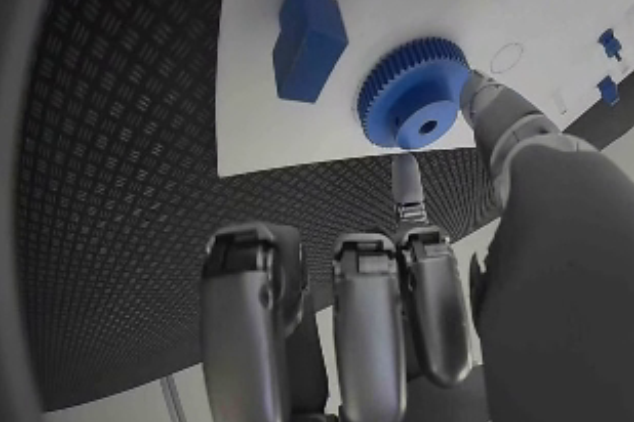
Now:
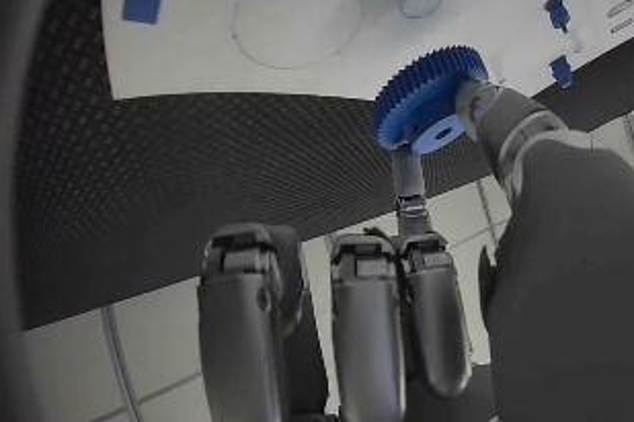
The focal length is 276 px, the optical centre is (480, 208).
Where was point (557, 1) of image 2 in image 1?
[609, 33]
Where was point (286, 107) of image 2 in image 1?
[376, 166]
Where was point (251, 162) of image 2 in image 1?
[334, 221]
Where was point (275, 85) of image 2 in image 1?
[373, 146]
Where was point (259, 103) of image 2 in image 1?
[354, 165]
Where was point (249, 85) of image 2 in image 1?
[349, 149]
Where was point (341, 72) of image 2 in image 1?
hidden
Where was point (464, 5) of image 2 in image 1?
[538, 53]
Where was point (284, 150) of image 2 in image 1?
[366, 205]
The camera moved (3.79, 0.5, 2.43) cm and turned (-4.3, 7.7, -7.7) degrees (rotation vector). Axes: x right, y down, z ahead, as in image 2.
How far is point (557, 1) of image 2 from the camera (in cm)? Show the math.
Match in image 1: (609, 33)
Lens distortion: too large to triangulate
Depth by eye ≈ 17.0 cm
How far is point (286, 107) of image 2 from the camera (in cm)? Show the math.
Match in image 1: (376, 166)
Lens distortion: too large to triangulate
Depth by eye ≈ 16.2 cm
